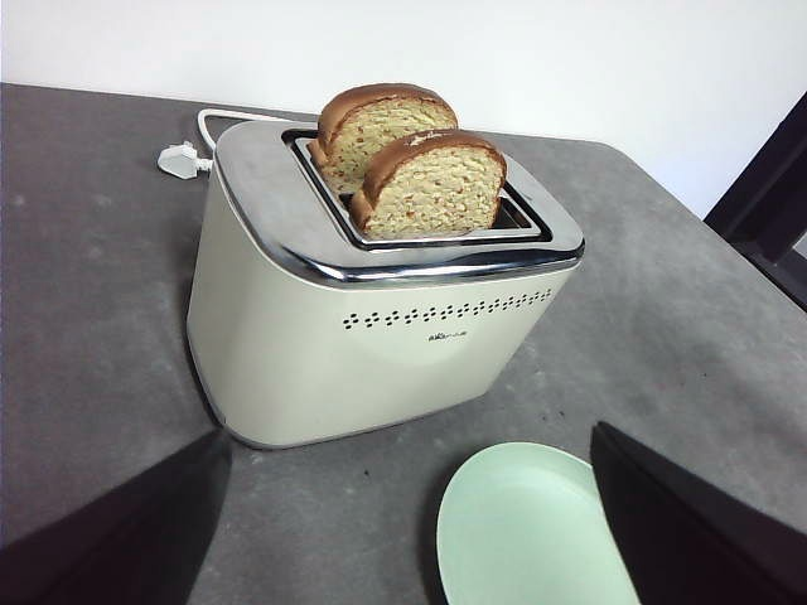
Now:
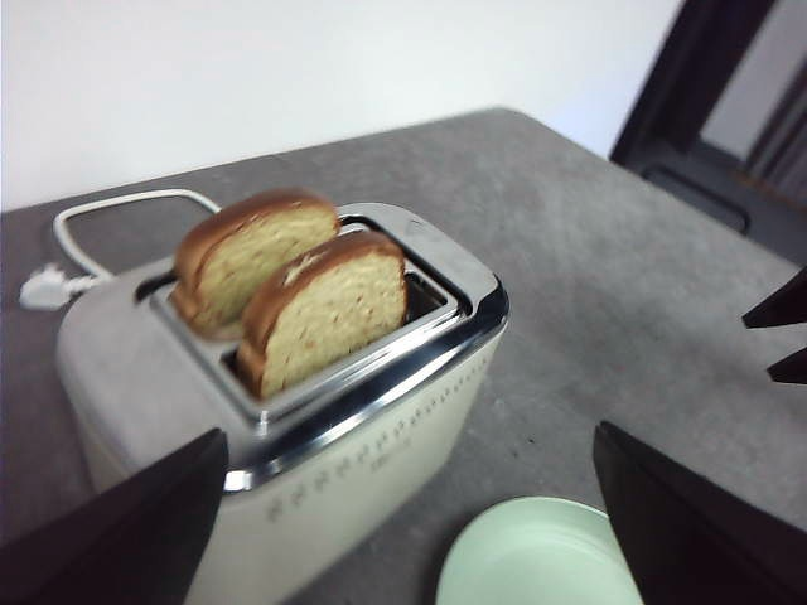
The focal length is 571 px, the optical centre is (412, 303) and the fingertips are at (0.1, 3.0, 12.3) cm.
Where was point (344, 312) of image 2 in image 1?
[444, 198]
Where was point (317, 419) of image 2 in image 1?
[403, 262]
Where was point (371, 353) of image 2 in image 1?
[457, 237]
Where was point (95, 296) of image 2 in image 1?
[250, 125]
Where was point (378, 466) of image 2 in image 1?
[436, 340]
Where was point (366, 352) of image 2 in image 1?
[453, 235]
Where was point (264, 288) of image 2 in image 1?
[391, 145]
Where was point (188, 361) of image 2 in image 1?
[314, 188]
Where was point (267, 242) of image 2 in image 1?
[397, 125]
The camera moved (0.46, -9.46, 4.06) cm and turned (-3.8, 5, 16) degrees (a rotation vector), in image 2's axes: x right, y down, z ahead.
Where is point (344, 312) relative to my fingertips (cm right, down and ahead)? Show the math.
In image 1: (444, 198)
Lens distortion: small
Without the rotation = (444, 198) rotated by (3.8, -5, -16) degrees = (359, 161)
Shift in y = 161 - 312 = -151 px
Pixels from centre = 161 - 303 = -142 px
Depth = (focal length * move down - pixels from centre * move ahead) / shift = (571 * (-9.46) - (-142) * 4.06) / (-151) = (-5401.66 - (-576.52)) / (-151) = -4825.14 / (-151) = 32.0 cm
Right of the camera = (x - centre x) * depth / focal length = (344 - 412) * 32.0 / 571 = -3.8 cm
Down from the camera = (y - centre y) * depth / focal length = (312 - 303) * 32.0 / 571 = 0.5 cm
From the fingertips = (right, down, depth) - fingertips = (-3.8, 0.5, 32.0) - (0.1, 3.0, 12.3) = (-3.9, -2.5, 19.7) cm
If I closed now, would that point be between the fingertips? no
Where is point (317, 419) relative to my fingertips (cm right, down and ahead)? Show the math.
In image 1: (403, 262)
Lens distortion: small
Without the rotation = (403, 262) rotated by (3.8, -5, -16) degrees = (337, 235)
Shift in y = 235 - 419 = -184 px
Pixels from centre = 235 - 303 = -68 px
Depth = (focal length * move down - pixels from centre * move ahead) / shift = (571 * (-9.46) - (-68) * 4.06) / (-184) = (-5401.66 - (-276.08)) / (-184) = -5125.58 / (-184) = 27.9 cm
Right of the camera = (x - centre x) * depth / focal length = (317 - 412) * 27.9 / 571 = -4.6 cm
Down from the camera = (y - centre y) * depth / focal length = (419 - 303) * 27.9 / 571 = 5.7 cm
From the fingertips = (right, down, depth) - fingertips = (-4.6, 5.7, 27.9) - (0.1, 3.0, 12.3) = (-4.7, 2.7, 15.6) cm
If I closed now, would that point be between the fingertips? no
